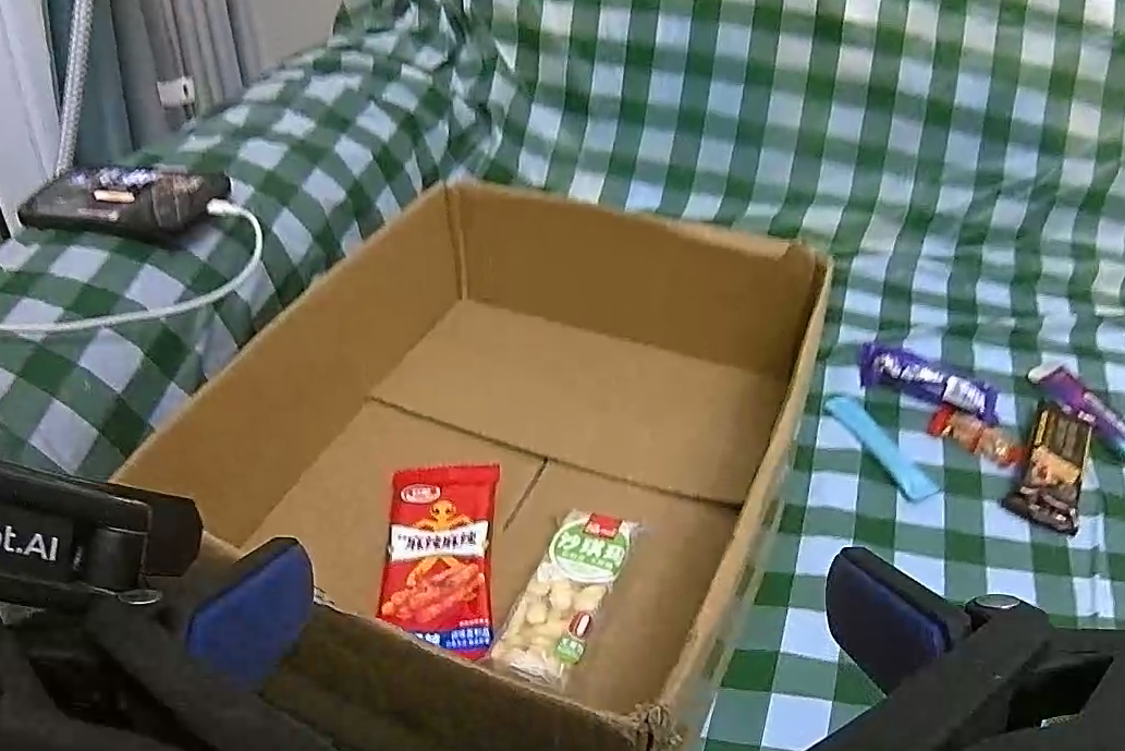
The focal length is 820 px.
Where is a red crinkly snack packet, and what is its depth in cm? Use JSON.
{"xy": [440, 556], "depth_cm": 42.7}
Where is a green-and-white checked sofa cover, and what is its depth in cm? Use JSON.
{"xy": [961, 87], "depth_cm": 68.7}
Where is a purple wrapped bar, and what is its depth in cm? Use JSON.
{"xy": [928, 378], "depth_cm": 56.2}
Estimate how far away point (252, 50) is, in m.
1.144
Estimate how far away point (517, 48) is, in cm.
80.3
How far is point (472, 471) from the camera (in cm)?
48.1
